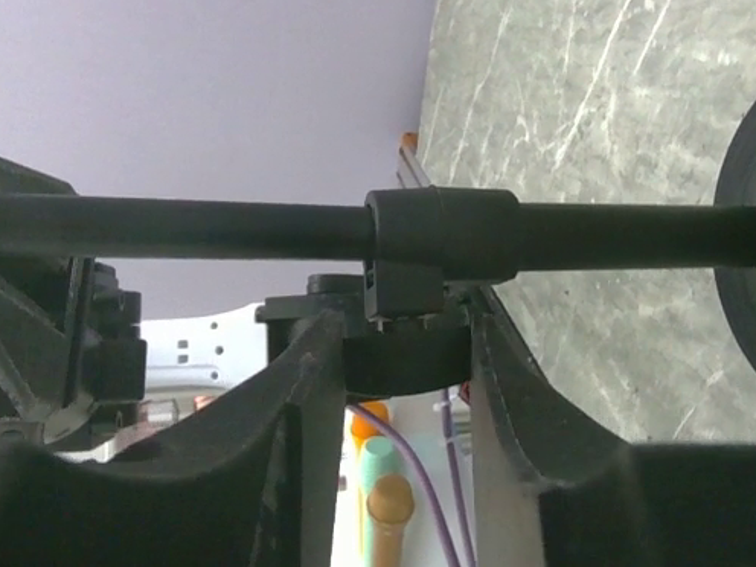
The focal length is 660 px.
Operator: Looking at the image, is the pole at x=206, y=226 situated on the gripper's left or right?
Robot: left
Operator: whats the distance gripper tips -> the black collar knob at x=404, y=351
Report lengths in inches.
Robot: 0.4
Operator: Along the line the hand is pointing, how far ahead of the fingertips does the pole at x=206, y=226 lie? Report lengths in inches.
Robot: 0.3
